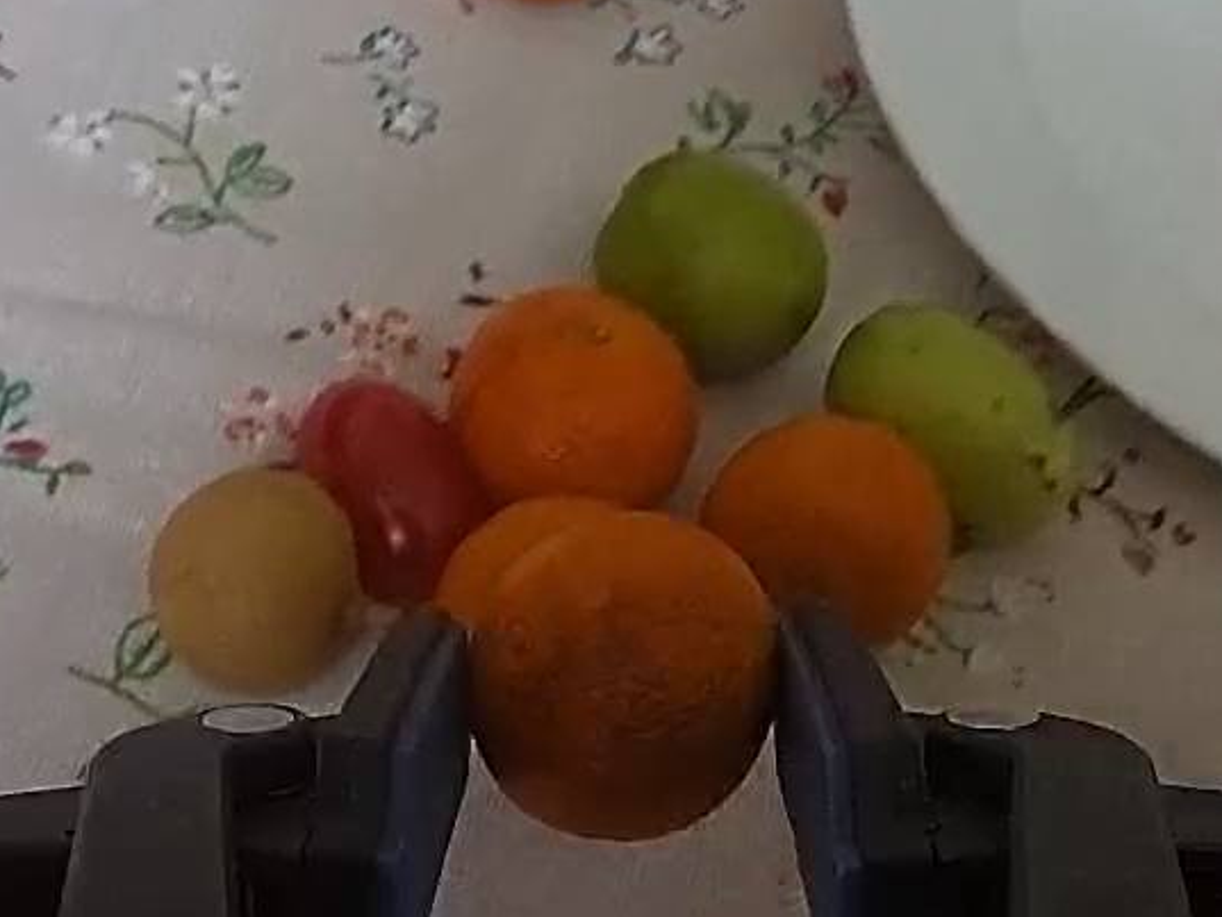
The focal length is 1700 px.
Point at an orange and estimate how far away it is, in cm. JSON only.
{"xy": [829, 508], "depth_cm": 20.8}
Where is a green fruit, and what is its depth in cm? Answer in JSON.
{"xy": [702, 240], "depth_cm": 23.5}
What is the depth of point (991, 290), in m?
0.268
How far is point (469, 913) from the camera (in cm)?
19.2
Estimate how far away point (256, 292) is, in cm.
24.2
